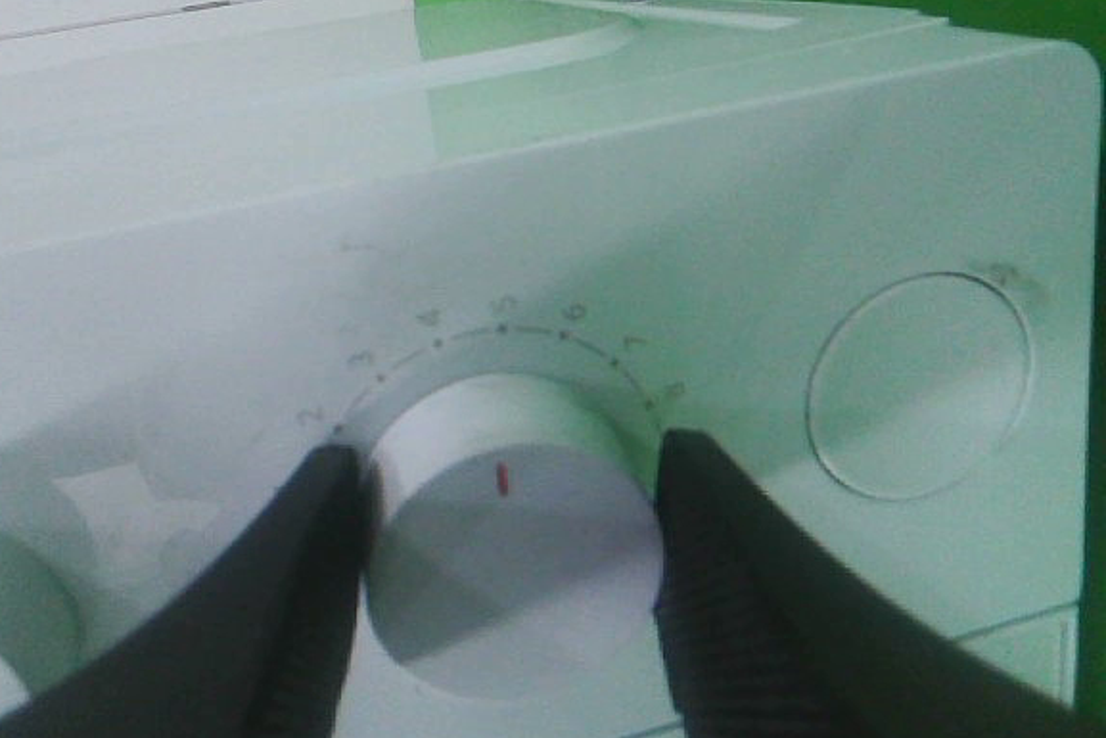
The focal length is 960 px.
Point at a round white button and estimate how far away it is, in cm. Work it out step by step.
Location: (921, 382)
Opposite edges: (828, 471), (1006, 300)
Size in the image = √((1006 − 828)² + (471 − 300)²) = 247 px
Actual size ≈ 3.5 cm
Depth = focal length × actual size / size in the image = 960 × 3.5 / 247 = 13.6 cm
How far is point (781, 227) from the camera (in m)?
0.122
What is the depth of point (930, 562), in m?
0.144
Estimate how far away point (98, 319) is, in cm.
10.7
